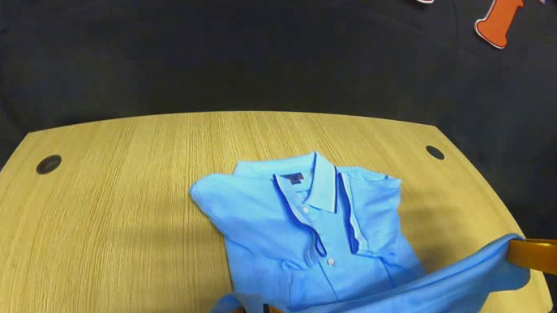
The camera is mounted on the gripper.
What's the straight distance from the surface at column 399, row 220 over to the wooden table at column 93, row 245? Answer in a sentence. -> A straight line from the surface at column 399, row 220 to the wooden table at column 93, row 245 would be 44.3cm long.
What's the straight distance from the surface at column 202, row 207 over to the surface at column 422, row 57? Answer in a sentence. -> A straight line from the surface at column 202, row 207 to the surface at column 422, row 57 would be 59.2cm long.
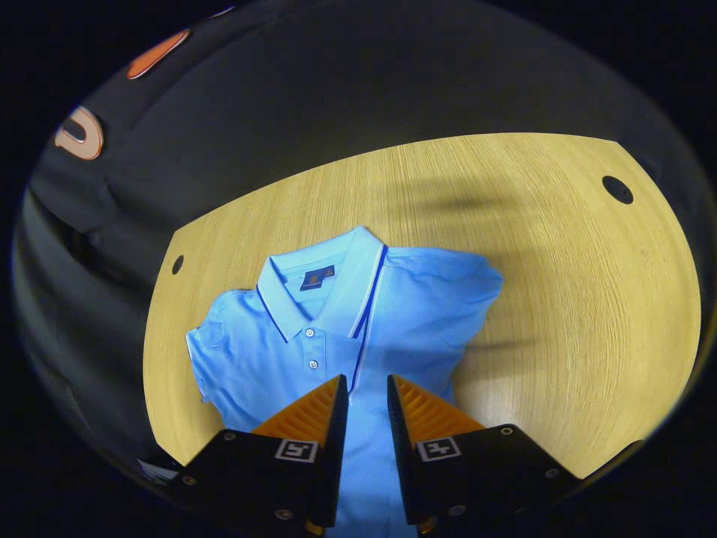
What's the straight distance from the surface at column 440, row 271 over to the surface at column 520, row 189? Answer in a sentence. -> A straight line from the surface at column 440, row 271 to the surface at column 520, row 189 would be 14.8cm long.
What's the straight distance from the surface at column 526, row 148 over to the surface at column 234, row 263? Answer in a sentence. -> A straight line from the surface at column 526, row 148 to the surface at column 234, row 263 would be 47.1cm long.
